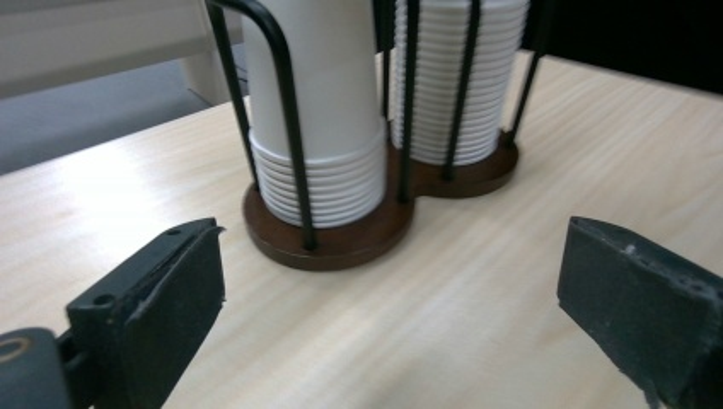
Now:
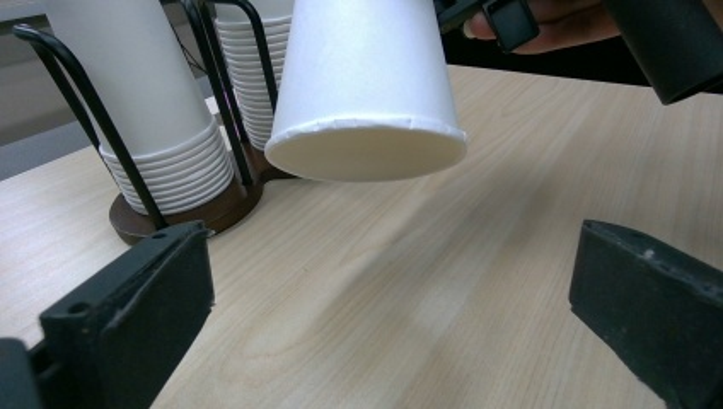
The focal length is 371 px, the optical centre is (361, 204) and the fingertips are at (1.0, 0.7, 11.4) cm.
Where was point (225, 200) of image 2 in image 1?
[382, 221]
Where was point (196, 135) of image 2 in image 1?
[368, 143]
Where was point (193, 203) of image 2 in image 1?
[346, 219]
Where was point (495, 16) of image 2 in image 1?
out of view
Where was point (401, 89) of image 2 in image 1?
out of view
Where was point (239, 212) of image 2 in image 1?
[395, 237]
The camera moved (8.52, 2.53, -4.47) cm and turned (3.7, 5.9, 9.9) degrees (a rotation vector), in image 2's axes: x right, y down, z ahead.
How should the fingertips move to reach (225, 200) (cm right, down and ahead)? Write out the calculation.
Match in image 1: (382, 221)
Lens distortion: small
Without the rotation = (382, 221) rotated by (-3.7, -5.9, -9.9) degrees = (349, 244)
Disparity in x = 349 - 225 = 124 px
Pixels from centre = 349 - 361 = -12 px
Depth = (focal length * move right - pixels from centre * move ahead) / disparity = (371 * 8.52 - (-12) * (-4.47)) / 124 = (3160.92 - 53.64) / 124 = 3107.28 / 124 = 25.1 cm
Right of the camera = (x - centre x) * depth / focal length = (225 - 361) * 25.1 / 371 = -9.2 cm
Down from the camera = (y - centre y) * depth / focal length = (200 - 204) * 25.1 / 371 = -0.3 cm
Offset = (right, down, depth) - fingertips = (-9.2, -0.3, 25.1) - (1.0, 0.7, 11.4) = (-10.2, -1.0, 13.7) cm
Between the fingers? no
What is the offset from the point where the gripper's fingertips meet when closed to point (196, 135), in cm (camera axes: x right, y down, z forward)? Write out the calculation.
Match in image 1: (368, 143)
Lens distortion: small
Without the rotation = (368, 143) rotated by (-3.7, -5.9, -9.9) degrees = (321, 170)
Disparity in x = 321 - 196 = 125 px
Pixels from centre = 321 - 361 = -40 px
Depth = (focal length * move right - pixels from centre * move ahead) / disparity = (371 * 8.52 - (-40) * (-4.47)) / 125 = (3160.92 - 178.8) / 125 = 2982.12 / 125 = 23.9 cm
Right of the camera = (x - centre x) * depth / focal length = (196 - 361) * 23.9 / 371 = -10.6 cm
Down from the camera = (y - centre y) * depth / focal length = (135 - 204) * 23.9 / 371 = -4.4 cm
Offset = (right, down, depth) - fingertips = (-10.6, -4.4, 23.9) - (1.0, 0.7, 11.4) = (-11.6, -5.1, 12.5) cm
Between the fingers? no
